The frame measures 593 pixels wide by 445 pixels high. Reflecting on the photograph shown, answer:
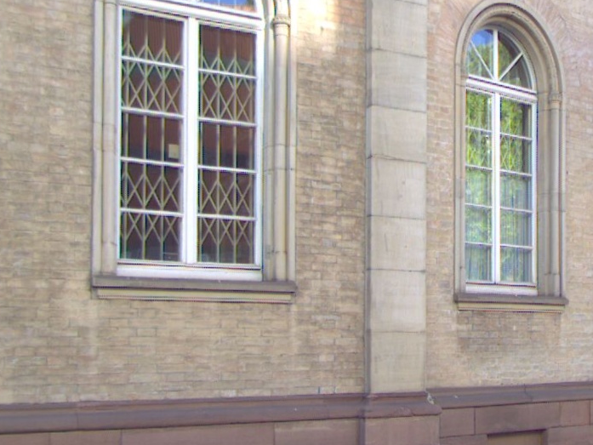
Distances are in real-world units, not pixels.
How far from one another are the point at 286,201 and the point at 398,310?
1.29m

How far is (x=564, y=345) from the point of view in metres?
8.53

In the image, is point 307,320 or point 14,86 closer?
point 14,86

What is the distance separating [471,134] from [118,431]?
15.5 feet

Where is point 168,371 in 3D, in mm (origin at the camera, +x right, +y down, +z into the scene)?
(-931, 1061, 6231)

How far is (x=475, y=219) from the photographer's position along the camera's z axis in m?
8.49

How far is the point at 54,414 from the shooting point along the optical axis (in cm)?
581

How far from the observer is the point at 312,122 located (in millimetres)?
6926

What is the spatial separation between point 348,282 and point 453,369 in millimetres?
1598

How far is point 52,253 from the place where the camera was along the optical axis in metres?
6.02

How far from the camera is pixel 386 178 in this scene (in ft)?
23.0

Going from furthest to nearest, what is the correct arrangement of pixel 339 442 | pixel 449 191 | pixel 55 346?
pixel 449 191 > pixel 339 442 > pixel 55 346

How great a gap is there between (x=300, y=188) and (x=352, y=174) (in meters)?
0.49

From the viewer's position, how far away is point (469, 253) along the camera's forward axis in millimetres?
8435

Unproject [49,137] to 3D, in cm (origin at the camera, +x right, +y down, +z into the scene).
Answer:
(-168, -55, 606)

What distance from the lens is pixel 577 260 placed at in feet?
28.7

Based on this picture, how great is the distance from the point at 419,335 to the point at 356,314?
0.91m

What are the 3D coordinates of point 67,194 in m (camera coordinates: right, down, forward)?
(-1.57, -0.17, 6.07)

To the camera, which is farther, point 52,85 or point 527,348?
point 527,348

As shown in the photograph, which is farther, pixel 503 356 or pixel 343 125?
pixel 503 356

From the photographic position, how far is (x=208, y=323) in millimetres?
6391

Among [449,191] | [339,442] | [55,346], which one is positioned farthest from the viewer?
[449,191]

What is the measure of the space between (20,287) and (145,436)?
1.32 m
